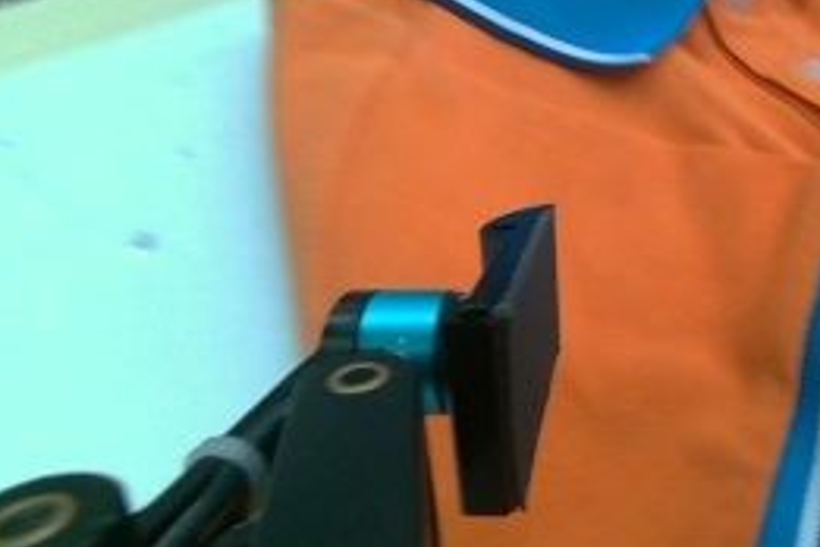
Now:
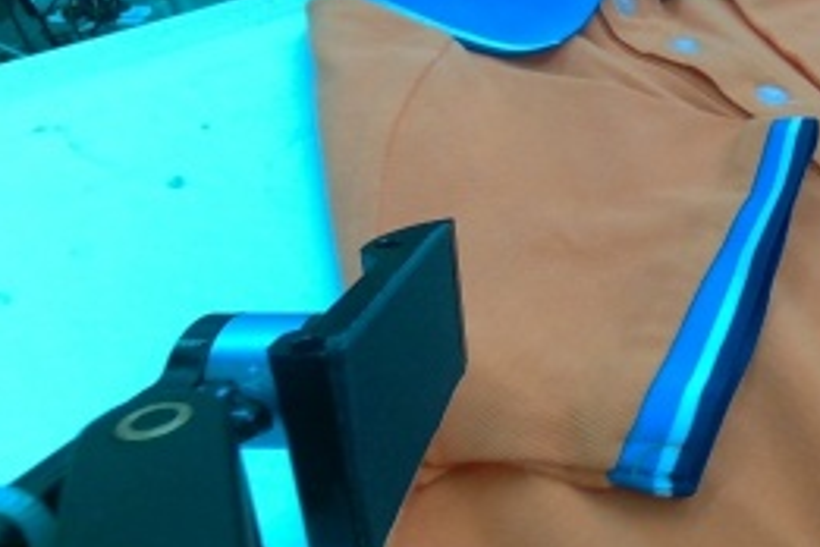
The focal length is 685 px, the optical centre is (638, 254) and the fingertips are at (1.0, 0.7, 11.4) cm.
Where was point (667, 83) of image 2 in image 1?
[791, 129]
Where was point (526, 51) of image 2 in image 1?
[609, 65]
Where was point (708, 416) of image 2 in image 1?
out of view
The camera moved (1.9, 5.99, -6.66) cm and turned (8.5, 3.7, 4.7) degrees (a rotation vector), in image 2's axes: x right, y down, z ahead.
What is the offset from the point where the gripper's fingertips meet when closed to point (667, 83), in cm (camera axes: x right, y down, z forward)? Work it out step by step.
Match in image 1: (791, 129)
Lens distortion: small
Without the rotation = (791, 129) rotated by (-8.5, -3.7, -4.7) degrees = (737, 223)
Disparity in y = 223 - 83 = 140 px
Pixels from centre = 223 - 254 = -31 px
Depth = (focal length * move down - pixels from centre * move ahead) / disparity = (685 * 5.99 - (-31) * (-6.66)) / 140 = (4103.15 - 206.46) / 140 = 3896.69 / 140 = 27.8 cm
Right of the camera = (x - centre x) * depth / focal length = (667 - 638) * 27.8 / 685 = 1.2 cm
Down from the camera = (y - centre y) * depth / focal length = (83 - 254) * 27.8 / 685 = -6.9 cm
Offset = (right, down, depth) - fingertips = (1.2, -6.9, 27.8) - (1.0, 0.7, 11.4) = (0.2, -7.6, 16.4) cm
Would the fingertips close on that exact spot? no
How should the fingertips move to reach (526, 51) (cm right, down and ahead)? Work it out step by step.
Match in image 1: (609, 65)
Lens distortion: small
Without the rotation = (609, 65) rotated by (-8.5, -3.7, -4.7) degrees = (555, 175)
Disparity in y = 175 - 51 = 124 px
Pixels from centre = 175 - 254 = -79 px
Depth = (focal length * move down - pixels from centre * move ahead) / disparity = (685 * 5.99 - (-79) * (-6.66)) / 124 = (4103.15 - 526.14) / 124 = 3577.01 / 124 = 28.8 cm
Right of the camera = (x - centre x) * depth / focal length = (526 - 638) * 28.8 / 685 = -4.7 cm
Down from the camera = (y - centre y) * depth / focal length = (51 - 254) * 28.8 / 685 = -8.5 cm
Offset = (right, down, depth) - fingertips = (-4.7, -8.5, 28.8) - (1.0, 0.7, 11.4) = (-5.7, -9.2, 17.4) cm
Would the fingertips close on that exact spot? no
